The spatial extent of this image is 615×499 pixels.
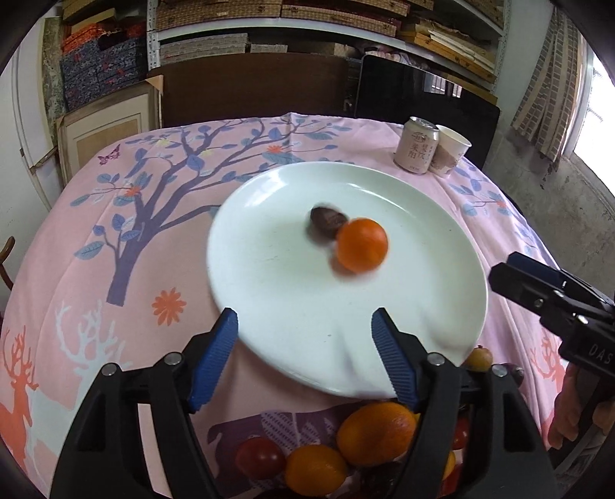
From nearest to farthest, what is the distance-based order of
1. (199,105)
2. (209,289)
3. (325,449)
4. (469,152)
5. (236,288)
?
1. (325,449)
2. (236,288)
3. (209,289)
4. (199,105)
5. (469,152)

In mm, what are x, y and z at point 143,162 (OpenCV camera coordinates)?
(-262, -148, 300)

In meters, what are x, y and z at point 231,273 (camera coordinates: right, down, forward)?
(-0.053, 0.015, 0.167)

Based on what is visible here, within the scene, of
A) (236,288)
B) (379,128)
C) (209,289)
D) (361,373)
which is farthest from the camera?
(379,128)

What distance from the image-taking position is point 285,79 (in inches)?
31.59

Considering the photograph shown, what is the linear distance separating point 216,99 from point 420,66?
1082mm

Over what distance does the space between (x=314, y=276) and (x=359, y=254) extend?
0.042 m

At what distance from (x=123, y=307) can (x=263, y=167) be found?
24.4cm

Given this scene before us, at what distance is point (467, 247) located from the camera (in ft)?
0.675

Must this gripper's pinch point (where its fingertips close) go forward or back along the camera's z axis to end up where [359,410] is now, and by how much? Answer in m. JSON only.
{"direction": "back", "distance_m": 0.022}

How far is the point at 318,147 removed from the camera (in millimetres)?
365

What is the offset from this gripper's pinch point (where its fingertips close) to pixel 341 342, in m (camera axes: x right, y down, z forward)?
(0.027, 0.029, 0.028)

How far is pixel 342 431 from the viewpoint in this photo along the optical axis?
10.4 cm

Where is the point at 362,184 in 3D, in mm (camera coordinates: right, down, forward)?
(71, -83, 271)

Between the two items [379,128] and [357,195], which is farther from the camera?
[379,128]

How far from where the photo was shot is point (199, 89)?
0.743m

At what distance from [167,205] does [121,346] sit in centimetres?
16.8

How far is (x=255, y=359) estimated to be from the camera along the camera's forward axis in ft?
0.496

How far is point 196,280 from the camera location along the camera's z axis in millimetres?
186

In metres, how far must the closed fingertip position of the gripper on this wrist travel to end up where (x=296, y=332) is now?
0.034

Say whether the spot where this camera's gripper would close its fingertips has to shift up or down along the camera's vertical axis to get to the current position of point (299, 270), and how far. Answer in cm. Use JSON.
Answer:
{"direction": "up", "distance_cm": 2.0}

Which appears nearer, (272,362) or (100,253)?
(272,362)

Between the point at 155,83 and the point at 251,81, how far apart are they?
418 millimetres

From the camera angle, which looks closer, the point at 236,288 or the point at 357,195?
the point at 236,288

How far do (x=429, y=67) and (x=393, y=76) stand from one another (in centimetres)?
43.5

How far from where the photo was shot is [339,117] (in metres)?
0.486
